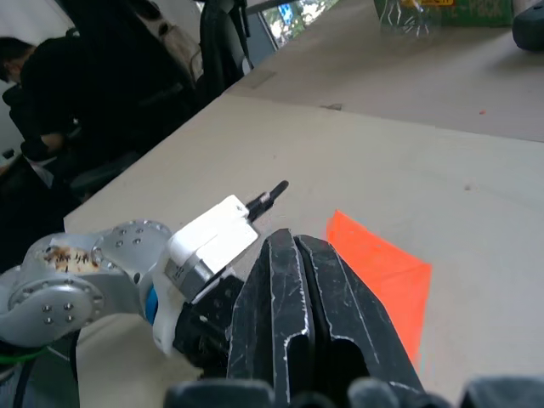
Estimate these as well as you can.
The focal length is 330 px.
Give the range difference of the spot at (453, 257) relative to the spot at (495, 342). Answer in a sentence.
Seen from the camera, the spot at (453, 257) lies further off than the spot at (495, 342) by about 41 mm.

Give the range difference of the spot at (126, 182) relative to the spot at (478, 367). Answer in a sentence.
Seen from the camera, the spot at (126, 182) lies further off than the spot at (478, 367) by about 432 mm.

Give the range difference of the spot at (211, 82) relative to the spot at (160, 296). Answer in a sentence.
Seen from the camera, the spot at (211, 82) lies further off than the spot at (160, 296) by about 636 mm.

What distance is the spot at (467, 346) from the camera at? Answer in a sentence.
The image puts the spot at (467, 346) at a depth of 174 mm.

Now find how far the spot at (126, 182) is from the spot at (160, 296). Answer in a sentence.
From the spot at (160, 296) to the spot at (126, 182) it is 456 mm.

